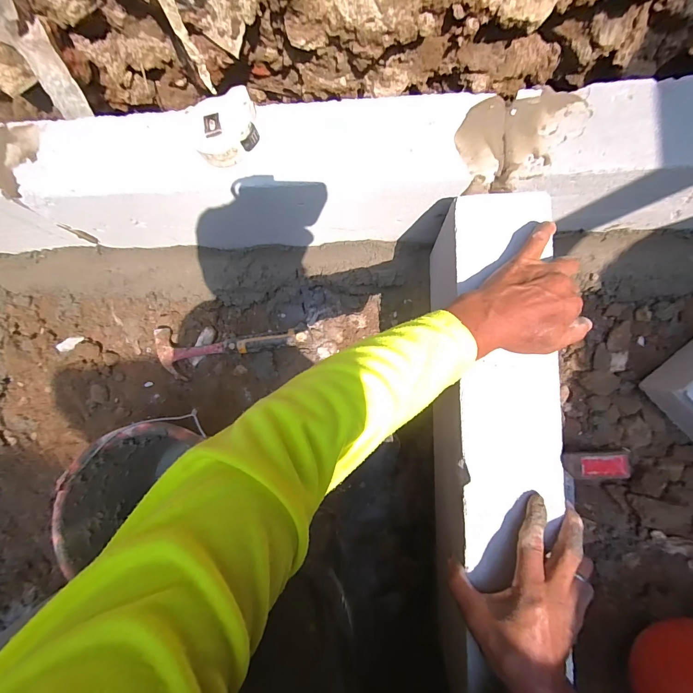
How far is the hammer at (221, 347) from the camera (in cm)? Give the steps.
Edges: (153, 335), (307, 338)
True size across the line of sight ≈ 27.5 cm
Size in the image = sqrt((307 - 153)^2 + (338 - 335)^2) = 154 px
Focal length ≈ 350 px
Depth = focal length * true size / size in the image = 350 * 27.5 / 154 = 62.5 cm
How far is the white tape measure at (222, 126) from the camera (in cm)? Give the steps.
Edges: (207, 98), (236, 164)
True size across the line of sight ≈ 8.0 cm
Size in the image = sqrt((236 - 207)^2 + (164 - 98)^2) = 72 px
Depth = focal length * true size / size in the image = 350 * 8.0 / 72 = 38.9 cm
